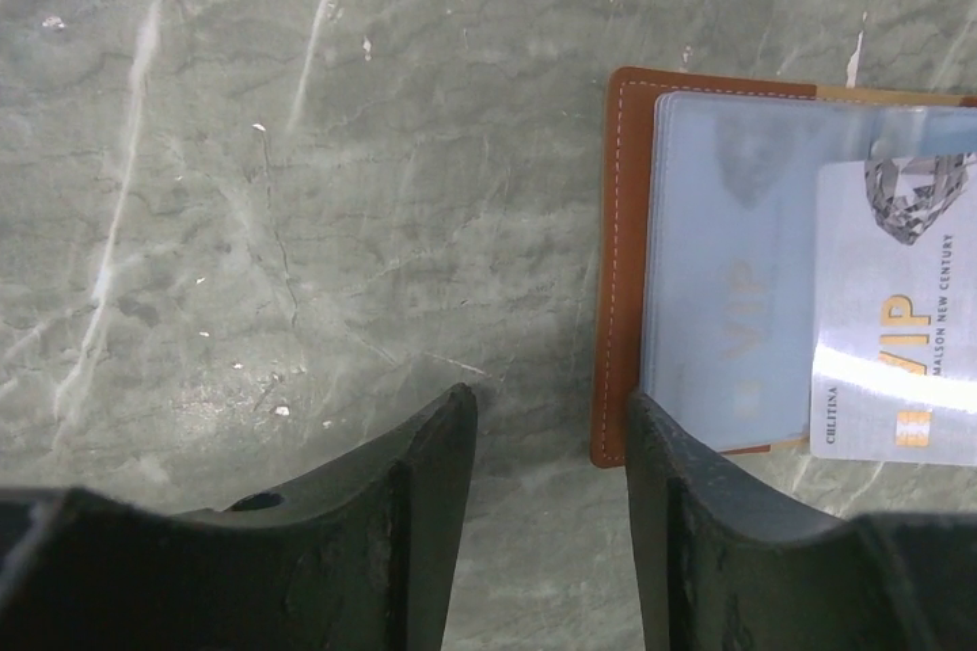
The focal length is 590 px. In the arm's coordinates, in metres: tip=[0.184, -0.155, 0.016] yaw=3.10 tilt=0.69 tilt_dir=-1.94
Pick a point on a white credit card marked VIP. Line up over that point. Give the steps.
White credit card marked VIP: pixel (923, 353)
Where the gripper would land: (538, 382)
Error right in the image ≈ 0.106 m
Error up in the image ≈ 0.008 m
Image right, in the arm's axes = (cos(yaw), sin(yaw)) = (cos(3.10), sin(3.10)) = (-0.999, 0.042)
Image up, in the arm's axes = (-sin(yaw), cos(yaw)) = (-0.042, -0.999)
Move = error right × image right + error up × image up = 0.106 × (-0.999, 0.042) + 0.008 × (-0.042, -0.999) = (-0.106, -0.004) m
New position = tip + move = (0.184, -0.155) + (-0.106, -0.004) = (0.078, -0.159) m
Distance to move = √((-0.106)² + (-0.004)²) = 0.106 m
Lined up before moving (within 0.02 m)? 0.106 ≥ 0.02, so no
